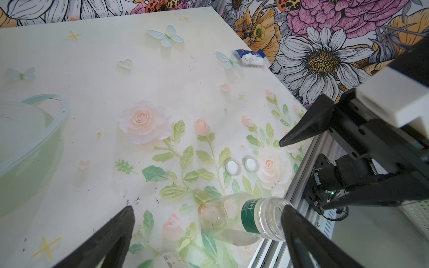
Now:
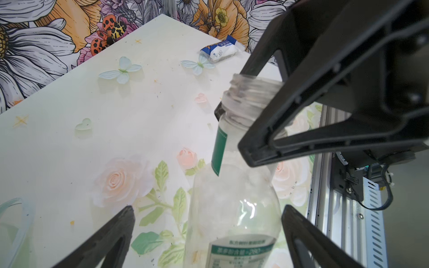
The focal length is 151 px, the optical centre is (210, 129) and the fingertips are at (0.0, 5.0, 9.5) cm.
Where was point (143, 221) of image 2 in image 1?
[155, 157]
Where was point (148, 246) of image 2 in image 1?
[155, 177]
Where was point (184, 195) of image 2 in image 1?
[192, 153]
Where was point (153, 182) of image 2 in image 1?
[171, 132]
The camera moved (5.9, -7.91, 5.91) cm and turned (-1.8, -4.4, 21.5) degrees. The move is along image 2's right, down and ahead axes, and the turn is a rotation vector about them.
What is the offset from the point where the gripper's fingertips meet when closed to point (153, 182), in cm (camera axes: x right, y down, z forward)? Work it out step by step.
Match in image 1: (171, 132)
Lens distortion: small, but non-square pixels can throw off triangulation
Depth by eye ≈ 31.9 cm
Right of the camera ≈ -12.0 cm
Down from the camera ≈ 10.4 cm
From the fingertips = (right, down, depth) - fingertips = (-12.0, 10.4, 31.9) - (0.0, 5.0, 9.5) = (-12.0, 5.4, 22.4) cm
Between the fingers? no
